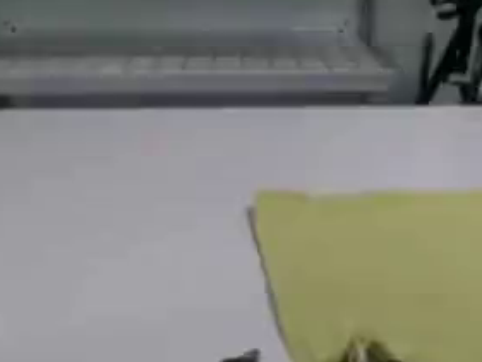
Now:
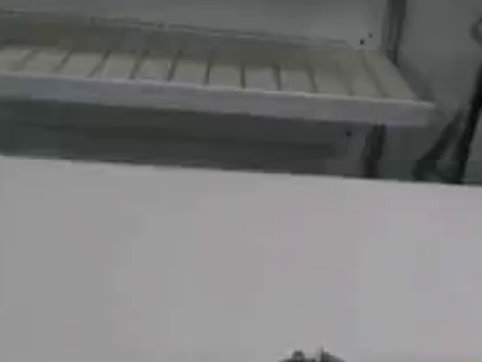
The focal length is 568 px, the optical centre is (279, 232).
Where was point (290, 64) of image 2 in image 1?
[280, 51]
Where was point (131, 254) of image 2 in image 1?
[181, 147]
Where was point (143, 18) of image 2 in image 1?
[155, 27]
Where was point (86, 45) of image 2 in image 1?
[113, 50]
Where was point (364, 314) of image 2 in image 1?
[325, 164]
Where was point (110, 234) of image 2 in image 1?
[166, 140]
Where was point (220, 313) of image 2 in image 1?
[239, 167]
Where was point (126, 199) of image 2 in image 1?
[172, 125]
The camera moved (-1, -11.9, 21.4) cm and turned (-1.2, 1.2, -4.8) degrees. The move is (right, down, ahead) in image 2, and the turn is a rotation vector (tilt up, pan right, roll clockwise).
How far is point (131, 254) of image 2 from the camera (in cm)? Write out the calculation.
Match in image 1: (181, 147)
Lens distortion: small
Without the rotation = (181, 147) rotated by (1.2, -1.2, 4.8) degrees = (176, 126)
Disparity in y = 126 - 254 = -128 px
Pixels from centre = 126 - 232 = -106 px
Depth = (focal length * move down - pixels from centre * move ahead) / disparity = (568 * (-11.9) - (-106) * 21.4) / (-128) = (-6759.2 - (-2268.4)) / (-128) = -4490.8 / (-128) = 35.1 cm
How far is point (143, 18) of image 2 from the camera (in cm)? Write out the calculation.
Match in image 1: (155, 27)
Lens distortion: small
Without the rotation = (155, 27) rotated by (1.2, -1.2, 4.8) degrees = (160, 2)
Disparity in x = 160 - 143 = 17 px
Pixels from centre = 160 - 279 = -119 px
Depth = (focal length * move right - pixels from centre * move ahead) / disparity = (568 * (-1) - (-119) * 21.4) / 17 = (-568 - (-2546.6)) / 17 = 1978.6 / 17 = 116.4 cm
